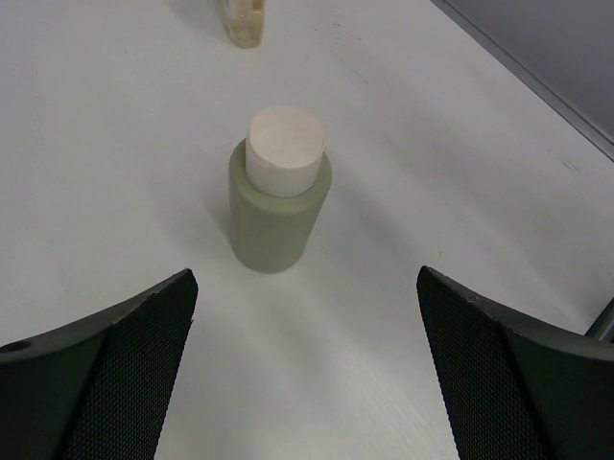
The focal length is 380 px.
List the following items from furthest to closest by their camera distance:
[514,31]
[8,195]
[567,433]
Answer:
[514,31] > [8,195] > [567,433]

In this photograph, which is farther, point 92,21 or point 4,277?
point 92,21

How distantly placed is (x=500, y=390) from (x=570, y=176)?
49.1 centimetres

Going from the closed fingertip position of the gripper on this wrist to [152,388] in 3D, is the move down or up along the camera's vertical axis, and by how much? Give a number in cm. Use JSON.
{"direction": "down", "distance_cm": 2.8}

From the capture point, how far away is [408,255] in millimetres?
380

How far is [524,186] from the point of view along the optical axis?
0.449m

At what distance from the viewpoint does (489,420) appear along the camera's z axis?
3.55 inches

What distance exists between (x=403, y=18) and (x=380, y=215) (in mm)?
336

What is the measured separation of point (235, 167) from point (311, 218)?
0.209ft

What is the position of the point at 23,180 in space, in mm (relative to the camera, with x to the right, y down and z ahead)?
(-263, -48, 340)

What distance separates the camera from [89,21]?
17.03 inches

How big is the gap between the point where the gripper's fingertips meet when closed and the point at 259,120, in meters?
0.118

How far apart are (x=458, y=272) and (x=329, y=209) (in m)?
0.147

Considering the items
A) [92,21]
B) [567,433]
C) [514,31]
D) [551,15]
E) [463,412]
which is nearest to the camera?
[567,433]

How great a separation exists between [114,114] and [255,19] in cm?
19.3

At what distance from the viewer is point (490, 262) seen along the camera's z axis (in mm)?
395

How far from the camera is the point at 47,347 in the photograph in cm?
7.5

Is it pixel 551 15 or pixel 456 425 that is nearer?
pixel 456 425

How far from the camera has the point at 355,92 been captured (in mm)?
462

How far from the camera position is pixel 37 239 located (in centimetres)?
32.1

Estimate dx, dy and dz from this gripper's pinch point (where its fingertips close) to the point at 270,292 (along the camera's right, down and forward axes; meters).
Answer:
(-0.034, 0.036, 0.189)

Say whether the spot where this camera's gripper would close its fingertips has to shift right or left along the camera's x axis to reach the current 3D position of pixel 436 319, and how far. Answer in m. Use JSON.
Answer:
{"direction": "right", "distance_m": 0.045}

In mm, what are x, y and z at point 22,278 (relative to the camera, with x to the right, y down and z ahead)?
(-237, 37, 306)

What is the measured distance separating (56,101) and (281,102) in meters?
0.234

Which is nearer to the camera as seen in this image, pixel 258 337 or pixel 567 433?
pixel 567 433

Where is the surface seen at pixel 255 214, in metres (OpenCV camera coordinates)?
(-0.036, -0.012, 0.248)

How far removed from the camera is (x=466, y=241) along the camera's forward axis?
1.311 ft
